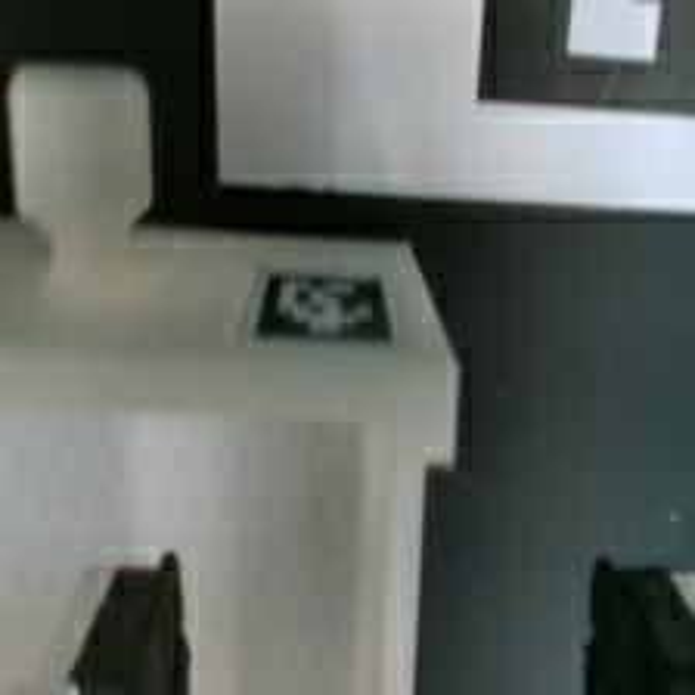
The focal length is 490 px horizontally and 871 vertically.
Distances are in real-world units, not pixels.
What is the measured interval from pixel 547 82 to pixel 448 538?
6.2 centimetres

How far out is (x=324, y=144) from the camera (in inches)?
4.00

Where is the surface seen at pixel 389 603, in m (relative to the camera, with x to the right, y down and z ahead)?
(0.005, 0.021, 0.071)

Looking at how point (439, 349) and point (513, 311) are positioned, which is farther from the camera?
point (513, 311)

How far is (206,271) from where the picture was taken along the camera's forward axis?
0.087 m

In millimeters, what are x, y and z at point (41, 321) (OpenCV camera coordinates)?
(-43, -2, 68)

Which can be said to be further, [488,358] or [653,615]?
[488,358]

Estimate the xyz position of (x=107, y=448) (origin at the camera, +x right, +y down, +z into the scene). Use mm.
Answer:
(-54, 13, 108)

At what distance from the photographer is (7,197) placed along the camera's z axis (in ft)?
0.336

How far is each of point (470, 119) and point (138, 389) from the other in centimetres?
7.1

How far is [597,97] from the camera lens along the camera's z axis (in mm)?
102

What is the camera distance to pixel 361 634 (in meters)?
0.119

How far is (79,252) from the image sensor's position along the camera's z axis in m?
0.078

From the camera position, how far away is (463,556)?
0.120 meters

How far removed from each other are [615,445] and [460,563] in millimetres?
40

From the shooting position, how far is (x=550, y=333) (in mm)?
111

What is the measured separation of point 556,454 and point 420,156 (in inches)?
2.04

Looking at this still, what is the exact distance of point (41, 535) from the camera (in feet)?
0.363

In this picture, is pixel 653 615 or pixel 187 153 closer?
pixel 653 615

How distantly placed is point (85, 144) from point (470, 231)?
2.88 inches
